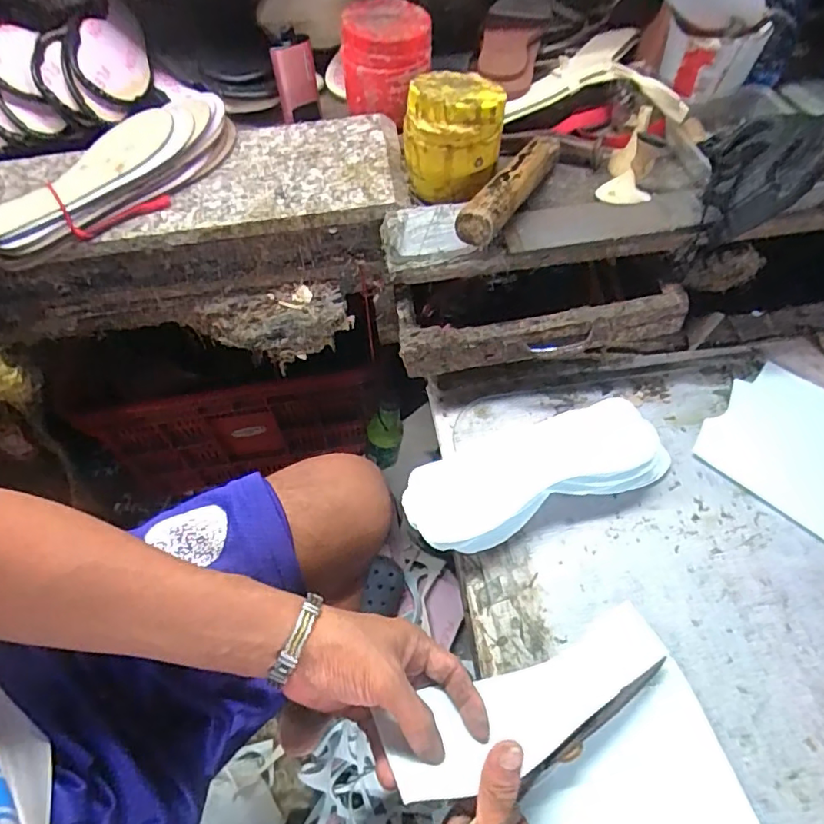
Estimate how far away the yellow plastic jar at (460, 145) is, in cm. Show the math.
Endpoints: (446, 70), (446, 203)
True size: about 13.1 cm
Apparent size = 203 - 70 = 133 px
Focal length: about 540 px
Distance = focal length * true size / apparent size = 540 * 13.1 / 133 = 53.2 cm
